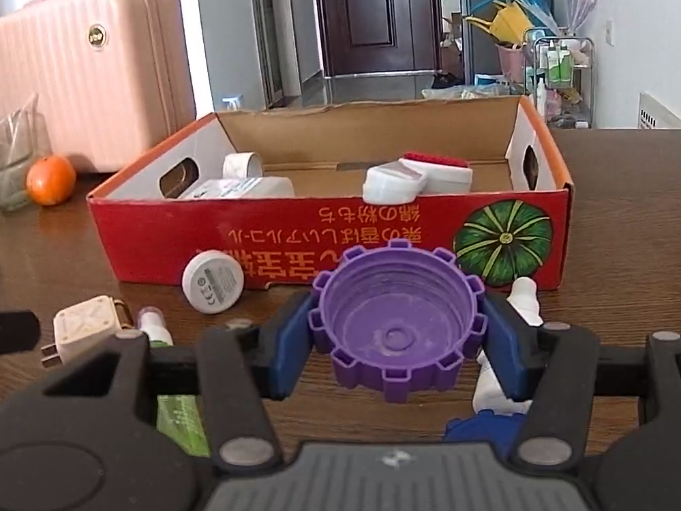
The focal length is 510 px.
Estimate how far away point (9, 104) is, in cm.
52.7
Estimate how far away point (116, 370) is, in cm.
7.3
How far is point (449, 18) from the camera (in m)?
4.441
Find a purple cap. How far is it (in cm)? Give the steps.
Position in the image: (398, 316)
Opposite edges: (314, 301), (482, 340)
Size in the image = sqrt((482 - 314)**2 + (340 - 301)**2) = 172 px
Actual size ~ 4.4 cm
Depth = focal length * actual size / size in the image = 510 * 4.4 / 172 = 13.0 cm
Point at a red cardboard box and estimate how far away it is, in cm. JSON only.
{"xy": [504, 230], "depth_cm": 29.1}
